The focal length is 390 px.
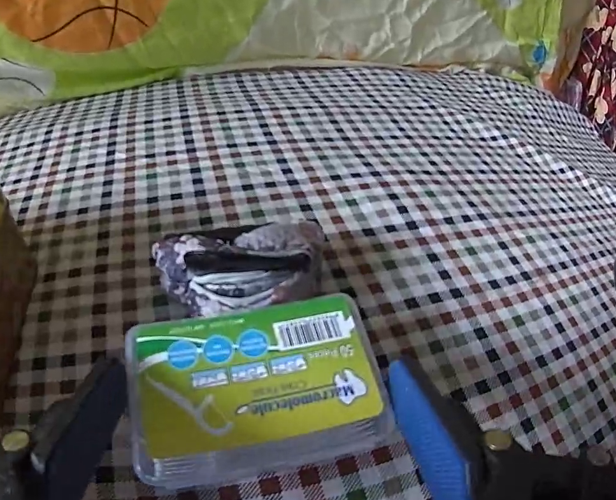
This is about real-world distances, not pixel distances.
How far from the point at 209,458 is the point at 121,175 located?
7.24 inches

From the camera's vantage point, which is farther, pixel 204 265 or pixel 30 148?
pixel 30 148

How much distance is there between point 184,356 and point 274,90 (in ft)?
0.90

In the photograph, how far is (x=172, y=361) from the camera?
10.7cm

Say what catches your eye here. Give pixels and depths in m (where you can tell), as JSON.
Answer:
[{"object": "clear floss-pick box", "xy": [258, 389]}, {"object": "checked cloth", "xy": [395, 179], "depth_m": 0.240}]

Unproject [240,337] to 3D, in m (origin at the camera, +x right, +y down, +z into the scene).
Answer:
(-0.020, 0.027, 0.116)

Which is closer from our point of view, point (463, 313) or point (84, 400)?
point (84, 400)

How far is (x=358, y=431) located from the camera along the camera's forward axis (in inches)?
4.19

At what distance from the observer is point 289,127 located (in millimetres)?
275

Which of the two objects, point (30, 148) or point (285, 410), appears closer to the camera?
point (285, 410)

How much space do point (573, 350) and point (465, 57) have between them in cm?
38.5

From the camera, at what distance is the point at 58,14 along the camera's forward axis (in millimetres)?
211

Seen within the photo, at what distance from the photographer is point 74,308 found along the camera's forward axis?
0.481 ft

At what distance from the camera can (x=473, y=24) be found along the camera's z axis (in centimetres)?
38.4

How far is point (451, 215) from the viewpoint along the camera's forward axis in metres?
0.22

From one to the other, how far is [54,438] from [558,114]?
54.2 cm

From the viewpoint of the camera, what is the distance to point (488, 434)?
0.243 feet

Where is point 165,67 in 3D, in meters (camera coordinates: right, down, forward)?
(-0.121, -0.163, 0.298)
